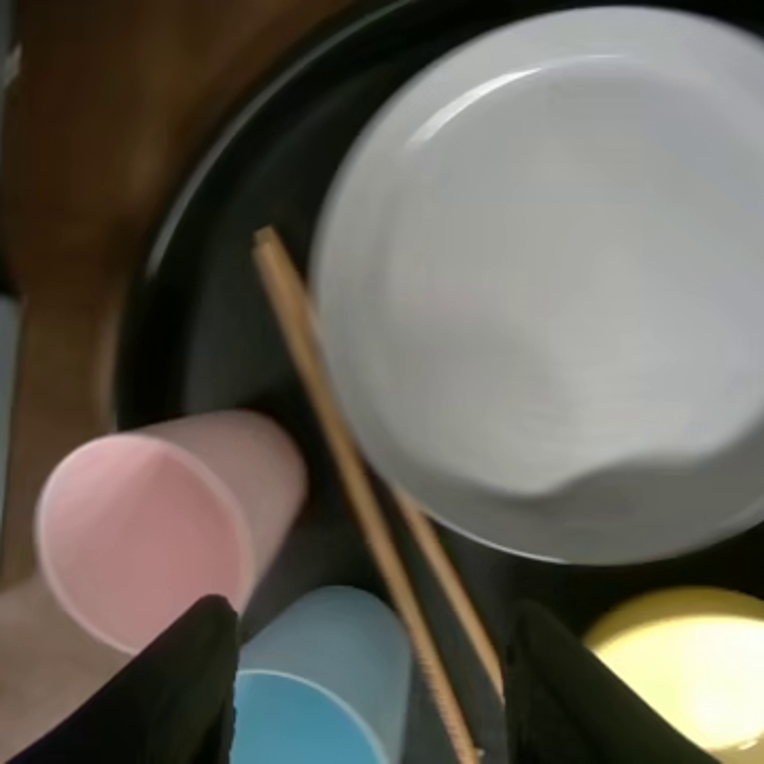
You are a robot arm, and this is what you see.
**Question:** how far left right up down to get on the yellow bowl at column 756, row 688
A. 14.8 centimeters to the right, 14.3 centimeters down
B. 14.8 centimeters to the left, 14.3 centimeters down
C. 14.8 centimeters to the left, 14.3 centimeters up
D. 14.8 centimeters to the right, 14.3 centimeters up
**Answer:** A

**Question:** How much further along its pointing direction must the tool tip go to reach the level of the yellow bowl at column 756, row 688?
A. 78.6 centimeters
B. 11.6 centimeters
C. 41.6 centimeters
D. 22.0 centimeters
**Answer:** B

